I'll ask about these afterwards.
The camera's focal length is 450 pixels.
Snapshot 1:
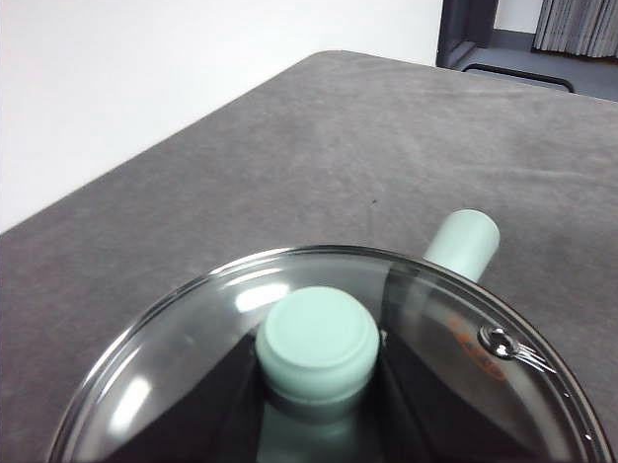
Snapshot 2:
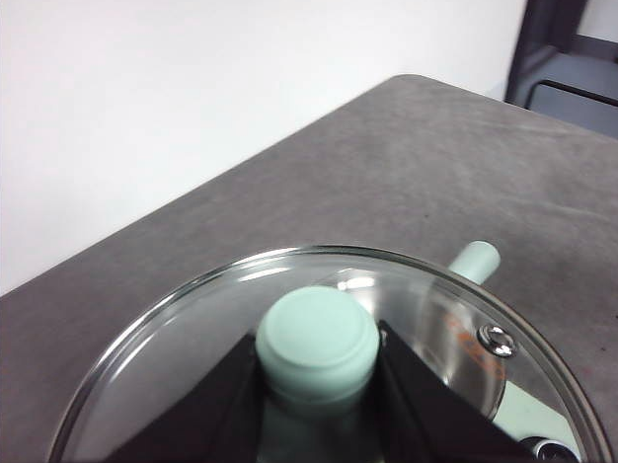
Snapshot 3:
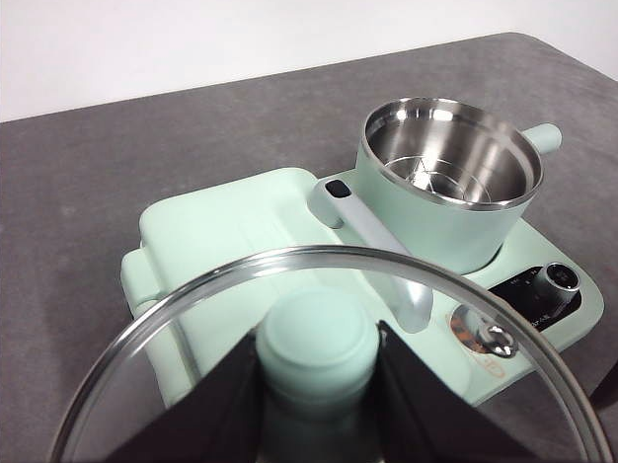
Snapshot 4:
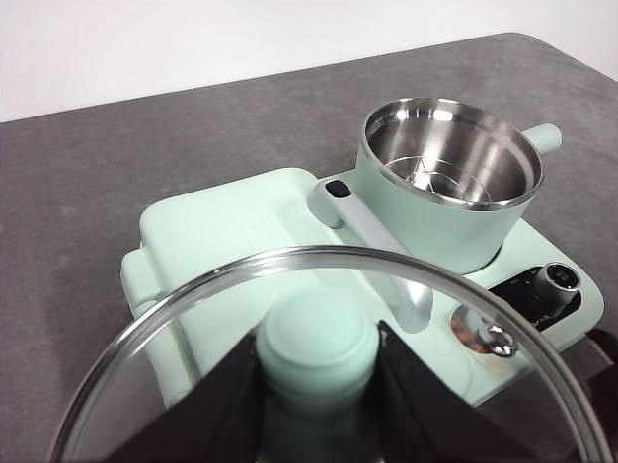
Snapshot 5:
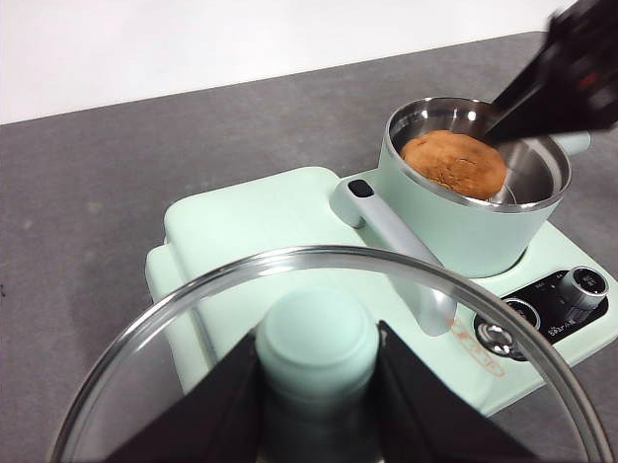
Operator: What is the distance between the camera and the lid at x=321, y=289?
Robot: roughly 117 millimeters
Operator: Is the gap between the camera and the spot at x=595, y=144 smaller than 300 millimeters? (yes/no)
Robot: no
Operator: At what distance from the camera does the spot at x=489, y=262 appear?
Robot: roughly 380 millimeters
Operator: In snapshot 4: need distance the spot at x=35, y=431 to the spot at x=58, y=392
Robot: roughly 31 millimeters
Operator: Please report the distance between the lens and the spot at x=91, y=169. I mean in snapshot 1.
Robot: roughly 499 millimeters
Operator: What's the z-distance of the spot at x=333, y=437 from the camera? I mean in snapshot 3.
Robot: roughly 108 millimeters
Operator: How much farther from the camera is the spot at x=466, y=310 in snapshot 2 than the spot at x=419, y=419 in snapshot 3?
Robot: 107 millimeters
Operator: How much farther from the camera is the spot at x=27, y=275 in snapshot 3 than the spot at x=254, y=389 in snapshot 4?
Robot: 324 millimeters
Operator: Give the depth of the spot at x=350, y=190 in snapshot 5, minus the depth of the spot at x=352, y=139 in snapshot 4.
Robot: -268 millimeters
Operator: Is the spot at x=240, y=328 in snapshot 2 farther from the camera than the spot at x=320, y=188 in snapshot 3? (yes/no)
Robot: no
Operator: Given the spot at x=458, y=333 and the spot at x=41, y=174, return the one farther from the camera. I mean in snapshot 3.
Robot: the spot at x=41, y=174
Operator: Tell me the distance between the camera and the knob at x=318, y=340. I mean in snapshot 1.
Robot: roughly 107 millimeters
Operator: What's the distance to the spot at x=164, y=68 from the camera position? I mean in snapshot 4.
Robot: roughly 640 millimeters
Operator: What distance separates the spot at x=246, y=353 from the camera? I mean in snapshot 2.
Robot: roughly 102 millimeters
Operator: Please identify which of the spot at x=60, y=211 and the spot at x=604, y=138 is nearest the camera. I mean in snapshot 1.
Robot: the spot at x=60, y=211
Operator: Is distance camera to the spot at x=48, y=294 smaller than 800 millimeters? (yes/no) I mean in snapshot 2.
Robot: yes
